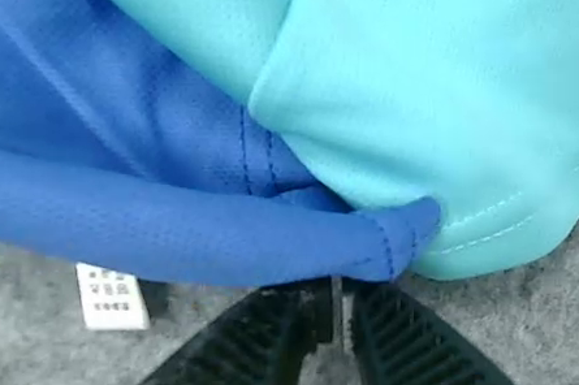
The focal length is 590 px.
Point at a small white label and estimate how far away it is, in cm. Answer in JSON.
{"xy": [111, 293], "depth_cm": 12.7}
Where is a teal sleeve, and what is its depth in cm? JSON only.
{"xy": [483, 100], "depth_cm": 13.0}
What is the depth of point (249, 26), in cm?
11.2
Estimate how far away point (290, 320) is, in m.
0.107
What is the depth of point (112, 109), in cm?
12.1
